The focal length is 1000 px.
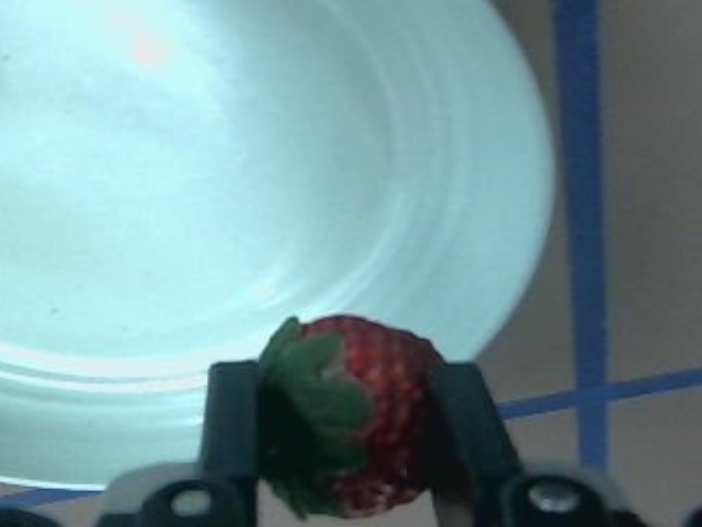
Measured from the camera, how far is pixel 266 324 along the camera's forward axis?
0.882ft

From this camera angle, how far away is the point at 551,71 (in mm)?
225

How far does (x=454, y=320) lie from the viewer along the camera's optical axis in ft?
0.836

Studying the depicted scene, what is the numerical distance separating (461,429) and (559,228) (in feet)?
0.456

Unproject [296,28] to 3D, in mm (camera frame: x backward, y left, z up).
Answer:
(-200, 11, 48)

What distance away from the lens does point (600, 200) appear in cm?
25.8

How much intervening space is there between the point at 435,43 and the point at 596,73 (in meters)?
0.048

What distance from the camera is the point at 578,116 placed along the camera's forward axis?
0.773 ft

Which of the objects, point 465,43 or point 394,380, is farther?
point 465,43

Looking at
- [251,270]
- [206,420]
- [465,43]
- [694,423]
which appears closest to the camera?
[206,420]

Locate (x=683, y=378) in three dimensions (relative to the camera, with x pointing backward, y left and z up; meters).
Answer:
(-0.323, -0.103, -0.035)

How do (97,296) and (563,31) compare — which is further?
(97,296)

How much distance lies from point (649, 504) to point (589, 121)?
0.647ft

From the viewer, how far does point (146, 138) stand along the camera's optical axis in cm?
21.9

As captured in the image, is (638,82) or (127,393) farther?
(127,393)

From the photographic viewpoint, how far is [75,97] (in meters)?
0.208

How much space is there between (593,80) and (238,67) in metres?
0.081

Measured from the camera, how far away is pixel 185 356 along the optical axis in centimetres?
27.5

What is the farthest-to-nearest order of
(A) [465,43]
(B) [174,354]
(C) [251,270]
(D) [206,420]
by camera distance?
(B) [174,354], (C) [251,270], (A) [465,43], (D) [206,420]

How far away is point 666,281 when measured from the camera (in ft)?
0.937

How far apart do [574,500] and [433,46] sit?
0.110 meters

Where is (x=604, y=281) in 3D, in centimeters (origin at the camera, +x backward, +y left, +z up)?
(-28.3, -6.9, -0.5)

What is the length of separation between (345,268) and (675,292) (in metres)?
0.099
